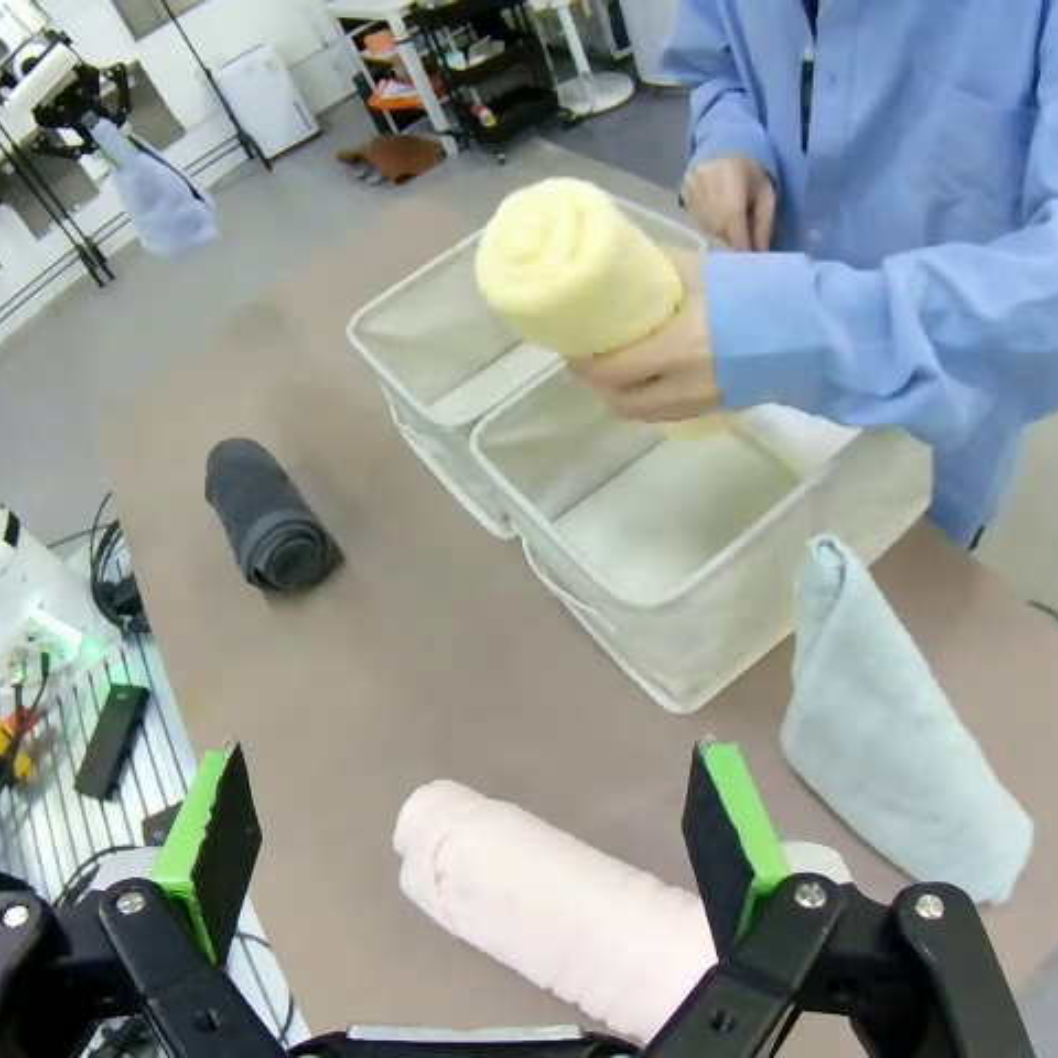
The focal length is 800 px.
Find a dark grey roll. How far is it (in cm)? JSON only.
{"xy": [283, 549], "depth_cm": 69.2}
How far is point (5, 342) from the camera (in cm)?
389.3
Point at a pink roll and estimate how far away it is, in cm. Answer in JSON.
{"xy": [576, 920], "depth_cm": 41.7}
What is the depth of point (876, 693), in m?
0.364
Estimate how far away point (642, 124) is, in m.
2.771
